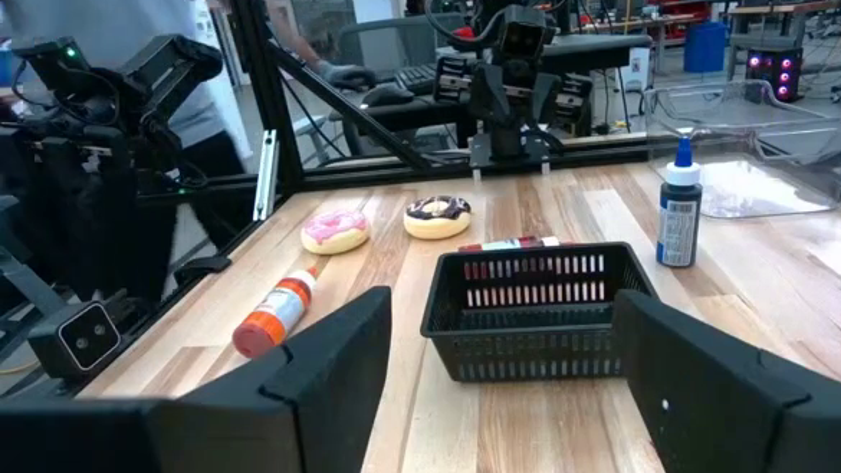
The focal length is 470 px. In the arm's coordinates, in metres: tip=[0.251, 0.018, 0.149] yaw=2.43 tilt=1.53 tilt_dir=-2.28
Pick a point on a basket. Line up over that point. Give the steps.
Basket: at (519, 311)
Going straight down, the gripper lands: below the picture
Gap right in the picture: about 0.023 m
Gap up in the picture: about 0.242 m
Picture right, in the arm's axes = (cos(yaw), sin(yaw)) = (cos(2.43), sin(2.43)) = (-0.757, 0.653)
Picture up, in the arm's axes = (-sin(yaw), cos(yaw)) = (-0.653, -0.757)
Move = gap right * picture right + gap up * picture up = 0.023 * (-0.757, 0.653) + 0.242 * (-0.653, -0.757) = (-0.175, -0.168) m
Goal = tip + move = (0.251, 0.018) + (-0.175, -0.168) = (0.076, -0.150) m
Length of the move = sqrt((-0.175)^2 + (-0.168)^2) = 0.243 m
Lined up to begin with (within 0.02 m)? 0.243 >= 0.02, so no
